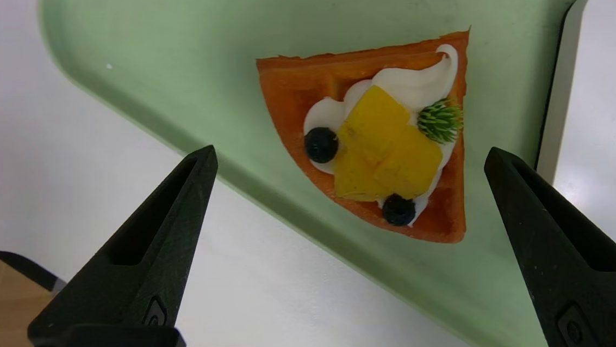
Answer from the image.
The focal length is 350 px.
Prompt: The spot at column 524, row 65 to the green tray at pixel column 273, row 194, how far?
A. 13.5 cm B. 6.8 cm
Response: A

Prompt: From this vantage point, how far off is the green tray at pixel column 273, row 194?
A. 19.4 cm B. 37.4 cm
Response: A

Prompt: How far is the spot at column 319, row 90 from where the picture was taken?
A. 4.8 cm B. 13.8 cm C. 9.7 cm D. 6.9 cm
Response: B

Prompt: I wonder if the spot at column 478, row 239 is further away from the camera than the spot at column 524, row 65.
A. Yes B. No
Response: A

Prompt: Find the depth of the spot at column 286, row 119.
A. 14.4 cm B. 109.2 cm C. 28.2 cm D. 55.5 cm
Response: A

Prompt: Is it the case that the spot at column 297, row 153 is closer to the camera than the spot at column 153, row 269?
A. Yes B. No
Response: B

